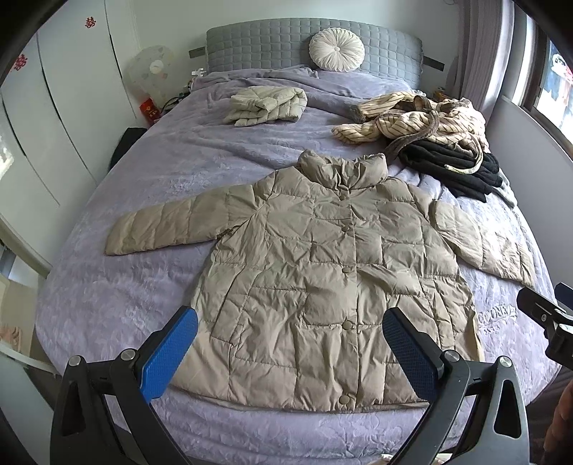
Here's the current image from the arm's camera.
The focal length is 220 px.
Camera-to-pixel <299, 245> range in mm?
429
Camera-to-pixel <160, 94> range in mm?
1465
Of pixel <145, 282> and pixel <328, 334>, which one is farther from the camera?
pixel <145, 282>
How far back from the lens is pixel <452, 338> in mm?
282
